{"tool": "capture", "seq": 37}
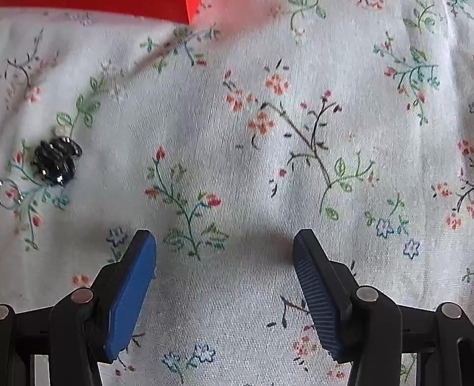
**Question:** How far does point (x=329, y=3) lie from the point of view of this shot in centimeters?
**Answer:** Point (x=329, y=3) sits about 14.7 cm away.

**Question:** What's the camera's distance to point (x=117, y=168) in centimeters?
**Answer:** Roughly 13.7 cm from the viewpoint.

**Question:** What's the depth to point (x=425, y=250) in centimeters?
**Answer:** About 12.7 cm.

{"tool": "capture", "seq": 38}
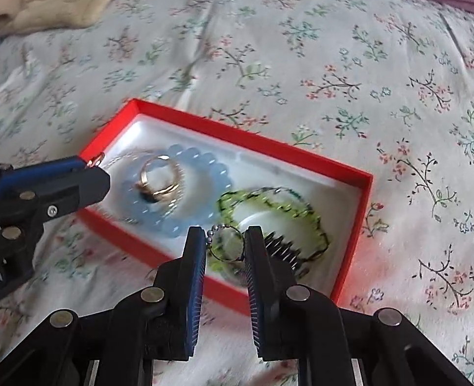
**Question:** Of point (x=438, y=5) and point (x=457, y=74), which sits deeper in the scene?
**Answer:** Looks like point (x=438, y=5).

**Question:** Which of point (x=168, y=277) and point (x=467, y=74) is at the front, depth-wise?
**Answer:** Point (x=168, y=277).

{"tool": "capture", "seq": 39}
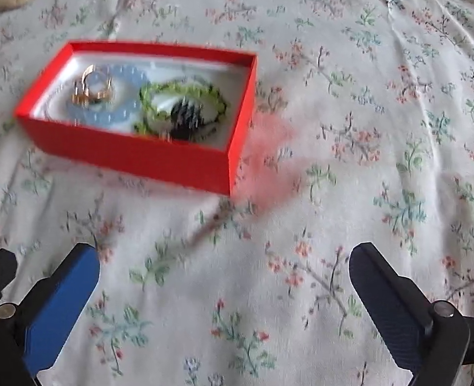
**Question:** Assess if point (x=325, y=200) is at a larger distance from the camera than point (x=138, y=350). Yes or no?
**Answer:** Yes

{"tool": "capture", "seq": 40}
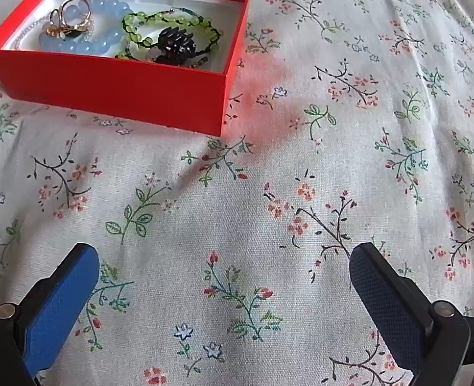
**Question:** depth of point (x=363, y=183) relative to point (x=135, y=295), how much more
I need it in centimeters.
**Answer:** My estimate is 2.9 cm.

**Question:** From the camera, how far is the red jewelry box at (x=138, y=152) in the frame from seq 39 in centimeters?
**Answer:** 19.2 cm or so.

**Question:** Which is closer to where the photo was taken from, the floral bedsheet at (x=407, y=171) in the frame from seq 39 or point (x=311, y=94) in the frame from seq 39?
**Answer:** The floral bedsheet at (x=407, y=171) in the frame from seq 39, it seems.

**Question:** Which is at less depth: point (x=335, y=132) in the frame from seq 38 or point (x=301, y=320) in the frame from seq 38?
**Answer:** Should be point (x=301, y=320) in the frame from seq 38.

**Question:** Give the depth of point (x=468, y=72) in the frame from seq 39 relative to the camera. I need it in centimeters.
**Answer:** 26.3 cm.

